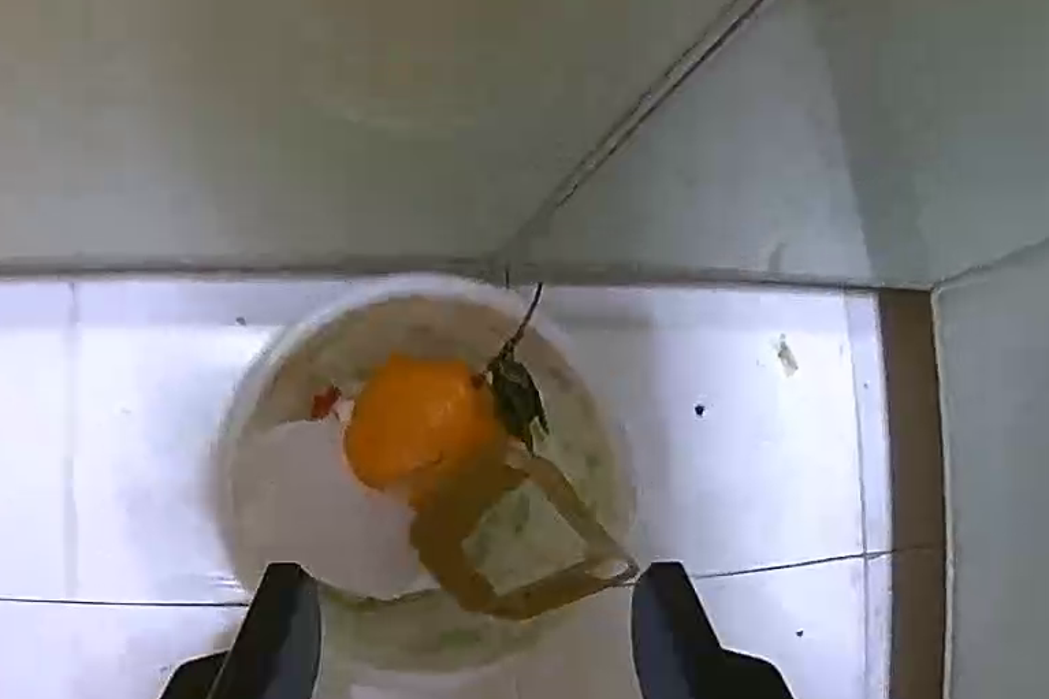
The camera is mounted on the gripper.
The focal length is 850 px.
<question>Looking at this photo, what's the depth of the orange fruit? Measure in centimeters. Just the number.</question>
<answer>38.0</answer>
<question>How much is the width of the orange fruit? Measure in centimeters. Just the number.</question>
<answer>7.2</answer>
